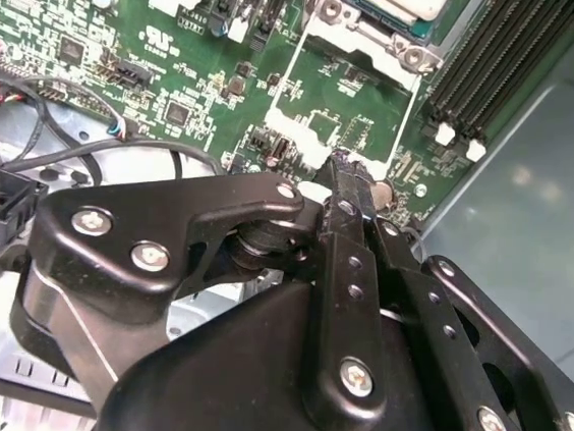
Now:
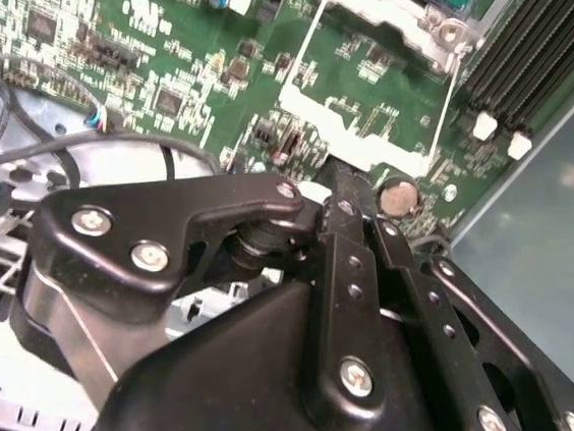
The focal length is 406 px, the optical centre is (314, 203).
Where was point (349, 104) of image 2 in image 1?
[330, 115]
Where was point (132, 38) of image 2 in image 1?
[147, 61]
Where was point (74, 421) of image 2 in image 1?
hidden
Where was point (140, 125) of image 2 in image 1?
[153, 133]
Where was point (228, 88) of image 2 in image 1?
[227, 102]
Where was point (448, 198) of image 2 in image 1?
[419, 195]
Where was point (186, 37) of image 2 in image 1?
[192, 60]
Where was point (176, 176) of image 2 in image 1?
[183, 176]
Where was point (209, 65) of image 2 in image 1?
[211, 83]
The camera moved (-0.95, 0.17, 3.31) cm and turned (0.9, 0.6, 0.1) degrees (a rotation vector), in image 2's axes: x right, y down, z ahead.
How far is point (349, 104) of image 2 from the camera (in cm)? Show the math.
Match in image 1: (330, 115)
Lens distortion: small
Without the rotation = (330, 115) rotated by (-0.9, -0.6, -0.1) degrees = (326, 122)
Disparity in x = 326 − 349 = -23 px
Pixels from centre = 326 − 314 = 12 px
Depth = (focal length × move right − pixels from centre × move ahead) / disparity = (406 × (-0.95) − 12 × 3.31) / (-23) = (-385.7 − 39.72) / (-23) = -425.42 / (-23) = 18.5 cm
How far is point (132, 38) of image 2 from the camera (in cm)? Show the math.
Match in image 1: (147, 61)
Lens distortion: small
Without the rotation = (147, 61) rotated by (-0.9, -0.6, -0.1) degrees = (143, 68)
Disparity in y = 68 − 38 = 30 px
Pixels from centre = 68 − 203 = -135 px
Depth = (focal length × move down − pixels from centre × move ahead) / disparity = (406 × 0.17 − (-135) × 3.31) / 30 = (69.02 − (-446.85)) / 30 = 515.87 / 30 = 17.2 cm
